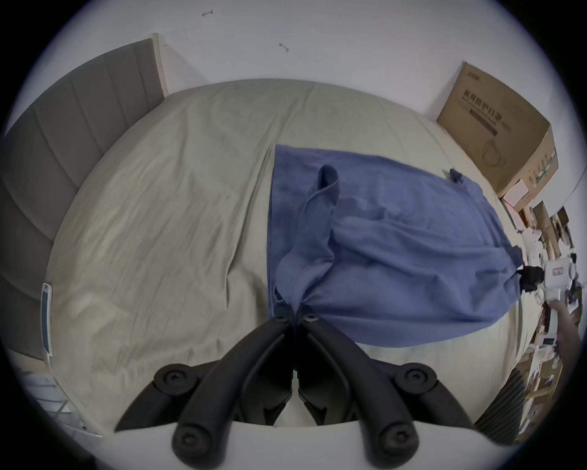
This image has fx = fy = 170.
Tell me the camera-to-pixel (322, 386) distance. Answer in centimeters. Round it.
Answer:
6
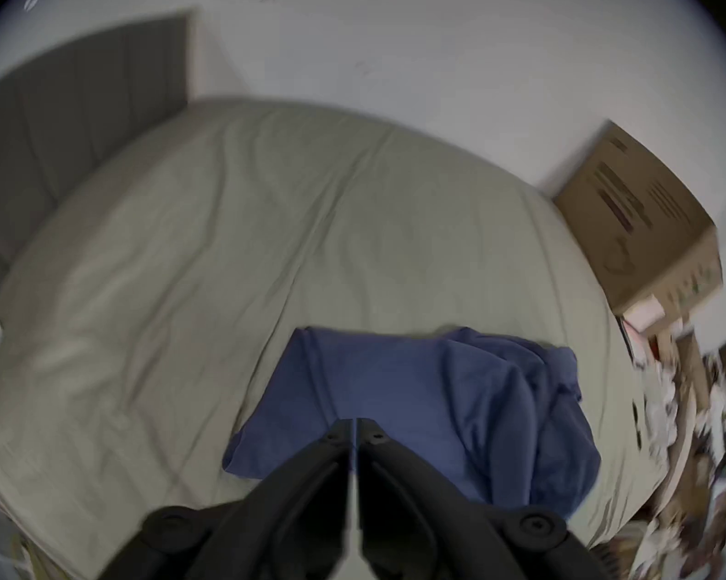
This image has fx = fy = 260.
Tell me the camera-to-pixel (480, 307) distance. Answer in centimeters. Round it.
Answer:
35
